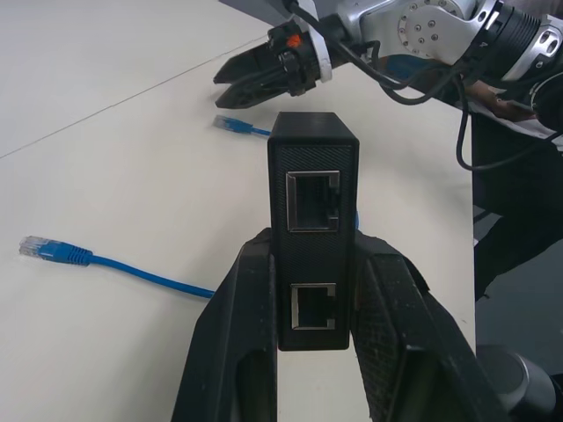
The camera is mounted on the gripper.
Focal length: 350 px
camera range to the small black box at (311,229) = 78 millimetres
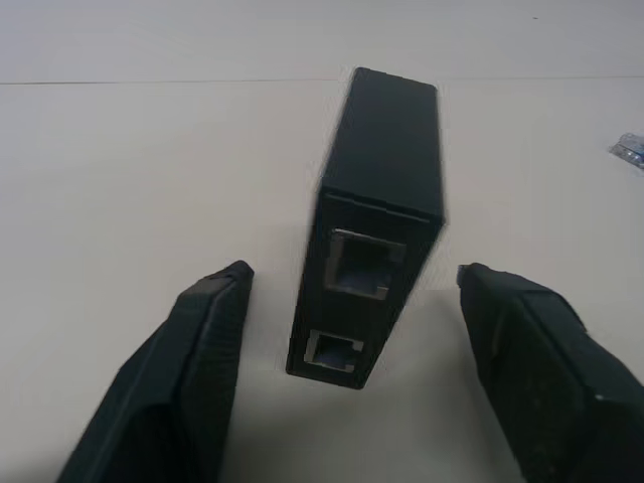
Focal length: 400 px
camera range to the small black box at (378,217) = 61 millimetres
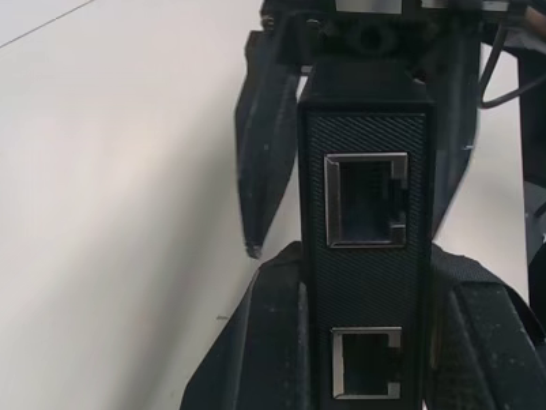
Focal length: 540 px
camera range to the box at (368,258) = 81 millimetres
